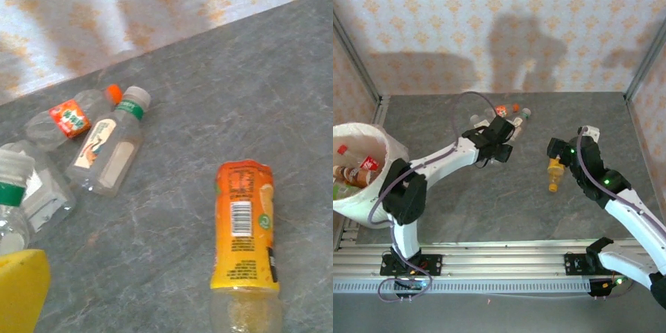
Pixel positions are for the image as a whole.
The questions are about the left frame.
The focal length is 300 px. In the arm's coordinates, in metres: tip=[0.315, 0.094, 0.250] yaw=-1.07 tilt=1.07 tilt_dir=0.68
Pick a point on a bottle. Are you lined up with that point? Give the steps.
Bottle: pixel (244, 230)
Going straight down, the gripper lands at: (266, 317)
Gap right in the image ≈ -0.008 m
Gap up in the image ≈ 0.068 m
Image right, in the arm's axes = (cos(yaw), sin(yaw)) = (cos(-1.07), sin(-1.07)) = (0.480, -0.877)
Image up, in the arm's axes = (-sin(yaw), cos(yaw)) = (0.877, 0.480)
Move = gap right × image right + gap up × image up = -0.008 × (0.480, -0.877) + 0.068 × (0.877, 0.480) = (0.056, 0.040) m
Goal = tip + move = (0.315, 0.094) + (0.056, 0.040) = (0.371, 0.134) m
Length of the move = √(0.056² + 0.040²) = 0.069 m
Lined up (within 0.02 m)? 0.069 ≥ 0.02, so no
